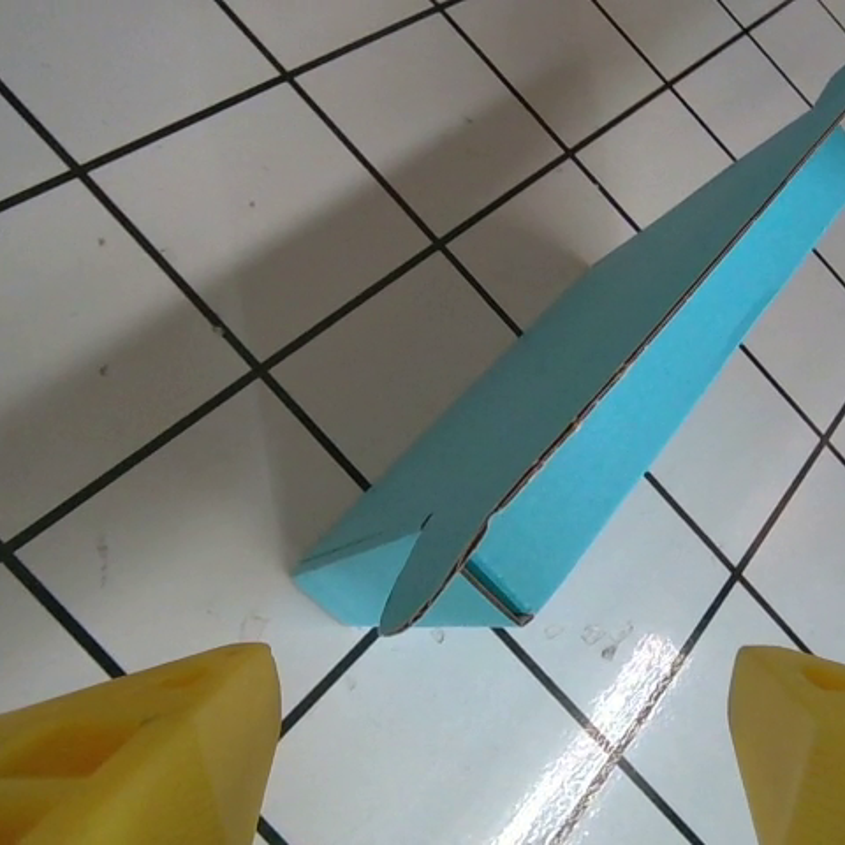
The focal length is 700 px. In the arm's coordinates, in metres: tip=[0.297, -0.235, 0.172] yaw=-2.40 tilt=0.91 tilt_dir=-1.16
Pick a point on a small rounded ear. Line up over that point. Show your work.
Small rounded ear: pixel (423, 567)
Spot straight below the gripper: (310, 694)
Offset right in the picture ≈ -0.004 m
Offset up in the picture ≈ 0.020 m
Picture right, in the arm's axes = (cos(yaw), sin(yaw)) = (cos(-2.40), sin(-2.40)) = (-0.737, -0.675)
Picture up, in the arm's axes = (-sin(yaw), cos(yaw)) = (0.675, -0.737)
Move = offset right × picture right + offset up × picture up = -0.004 × (-0.737, -0.675) + 0.020 × (0.675, -0.737) = (0.016, -0.012) m
Target = tip + move = (0.297, -0.235) + (0.016, -0.012) = (0.313, -0.247) m
Length of the move = √(0.016² + (-0.012)²) = 0.02000 m
Lined up before the move (within 0.02 m)? 0.02000 ≥ 0.02, so no
